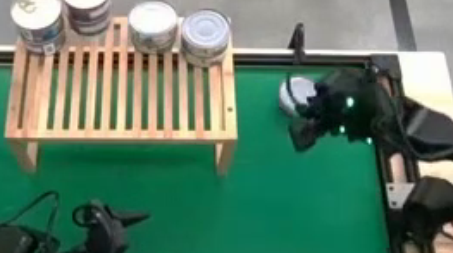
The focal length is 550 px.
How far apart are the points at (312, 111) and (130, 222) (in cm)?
37.4
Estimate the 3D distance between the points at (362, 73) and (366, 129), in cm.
9.3
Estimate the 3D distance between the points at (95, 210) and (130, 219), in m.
0.063
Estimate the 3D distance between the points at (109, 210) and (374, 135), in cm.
43.2
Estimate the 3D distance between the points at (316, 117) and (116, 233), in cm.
41.0
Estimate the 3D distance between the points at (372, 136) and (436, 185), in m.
0.156
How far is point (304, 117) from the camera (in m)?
0.932
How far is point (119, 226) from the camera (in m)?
0.792
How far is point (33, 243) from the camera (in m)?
0.775
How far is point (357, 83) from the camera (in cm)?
82.3
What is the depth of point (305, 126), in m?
0.925
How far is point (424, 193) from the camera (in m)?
0.912
